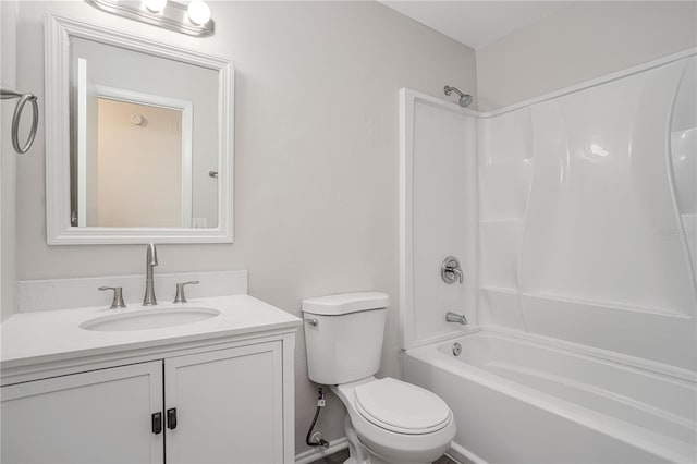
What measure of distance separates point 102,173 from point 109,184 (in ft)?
0.15

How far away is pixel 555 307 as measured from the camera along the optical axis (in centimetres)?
207

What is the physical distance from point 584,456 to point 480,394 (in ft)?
1.40

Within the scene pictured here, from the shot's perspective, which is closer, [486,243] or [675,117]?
[675,117]

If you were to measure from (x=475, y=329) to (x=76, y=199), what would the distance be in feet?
7.56

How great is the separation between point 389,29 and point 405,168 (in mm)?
839

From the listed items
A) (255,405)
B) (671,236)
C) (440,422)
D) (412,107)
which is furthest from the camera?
(412,107)

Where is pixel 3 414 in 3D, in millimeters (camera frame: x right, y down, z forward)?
(-768, 406, 781)

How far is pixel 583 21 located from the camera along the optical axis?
2.02 metres

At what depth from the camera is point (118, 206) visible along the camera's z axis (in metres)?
1.34

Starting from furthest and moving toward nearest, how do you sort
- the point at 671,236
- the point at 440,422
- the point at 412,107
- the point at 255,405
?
the point at 412,107 → the point at 671,236 → the point at 440,422 → the point at 255,405

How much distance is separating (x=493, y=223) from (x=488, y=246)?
16 cm

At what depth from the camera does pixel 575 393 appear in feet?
6.19

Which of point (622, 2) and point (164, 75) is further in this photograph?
point (622, 2)

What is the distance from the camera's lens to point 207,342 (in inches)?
39.6

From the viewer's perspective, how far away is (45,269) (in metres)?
1.21

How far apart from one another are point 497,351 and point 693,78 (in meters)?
1.74

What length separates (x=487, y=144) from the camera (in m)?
2.50

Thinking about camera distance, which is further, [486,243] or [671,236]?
[486,243]

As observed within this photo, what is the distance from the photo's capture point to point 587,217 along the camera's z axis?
1.97 m

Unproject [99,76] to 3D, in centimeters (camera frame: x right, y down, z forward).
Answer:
(-94, -59, 132)

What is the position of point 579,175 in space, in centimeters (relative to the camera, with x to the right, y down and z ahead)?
(133, -32, 201)

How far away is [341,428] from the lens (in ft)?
6.11
